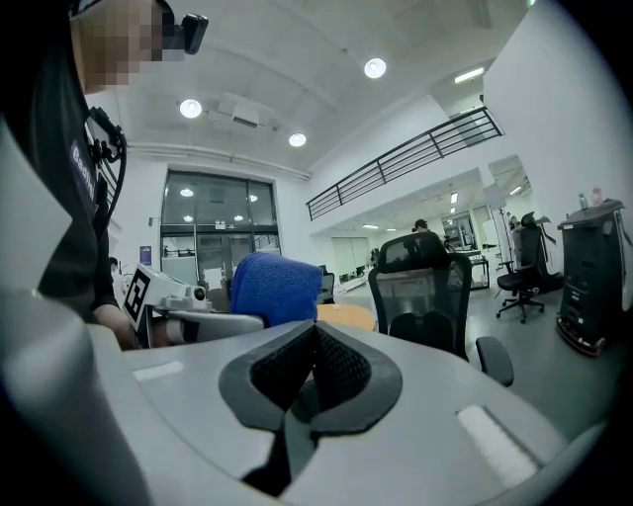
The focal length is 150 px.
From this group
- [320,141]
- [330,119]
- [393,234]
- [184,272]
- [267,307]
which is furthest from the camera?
[393,234]

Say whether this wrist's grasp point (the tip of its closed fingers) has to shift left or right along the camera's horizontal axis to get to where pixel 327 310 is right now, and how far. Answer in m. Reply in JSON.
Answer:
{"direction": "right", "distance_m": 0.102}

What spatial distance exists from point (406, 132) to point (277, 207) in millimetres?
4495

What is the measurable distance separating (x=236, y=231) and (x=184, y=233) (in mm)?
1489

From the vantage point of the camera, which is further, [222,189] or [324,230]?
[324,230]

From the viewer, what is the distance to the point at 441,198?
351.1cm

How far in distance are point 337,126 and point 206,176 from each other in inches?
176.03

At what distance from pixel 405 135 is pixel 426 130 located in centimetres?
56.8

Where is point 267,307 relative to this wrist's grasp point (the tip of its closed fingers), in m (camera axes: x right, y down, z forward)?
(-0.037, 0.001, 0.016)

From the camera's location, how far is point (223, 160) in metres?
3.86

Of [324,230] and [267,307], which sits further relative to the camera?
[324,230]

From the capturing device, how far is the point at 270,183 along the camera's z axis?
525.9cm

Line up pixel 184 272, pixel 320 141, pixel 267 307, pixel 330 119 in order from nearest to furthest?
pixel 267 307 < pixel 184 272 < pixel 330 119 < pixel 320 141

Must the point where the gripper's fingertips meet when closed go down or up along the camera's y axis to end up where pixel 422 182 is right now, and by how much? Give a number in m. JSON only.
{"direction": "up", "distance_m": 1.513}

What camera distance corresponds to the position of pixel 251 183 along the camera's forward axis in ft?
15.97

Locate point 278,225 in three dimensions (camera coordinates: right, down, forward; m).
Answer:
(-1.328, -0.710, 4.959)

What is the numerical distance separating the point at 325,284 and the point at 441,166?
3502 mm

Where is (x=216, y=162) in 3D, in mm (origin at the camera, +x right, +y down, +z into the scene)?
(-3143, -2612, 3746)

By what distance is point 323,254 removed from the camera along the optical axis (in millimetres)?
5855

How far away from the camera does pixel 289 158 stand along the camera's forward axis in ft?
16.87

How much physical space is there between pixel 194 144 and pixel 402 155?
5.83 m

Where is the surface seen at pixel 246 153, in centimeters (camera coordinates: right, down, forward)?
(-229.5, -302.4, 412.6)

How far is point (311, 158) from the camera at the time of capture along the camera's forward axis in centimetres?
529.9

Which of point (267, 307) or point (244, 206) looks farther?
point (244, 206)

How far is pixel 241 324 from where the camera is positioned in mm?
107

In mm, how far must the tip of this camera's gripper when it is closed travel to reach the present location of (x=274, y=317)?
35

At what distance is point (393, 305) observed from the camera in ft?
2.31
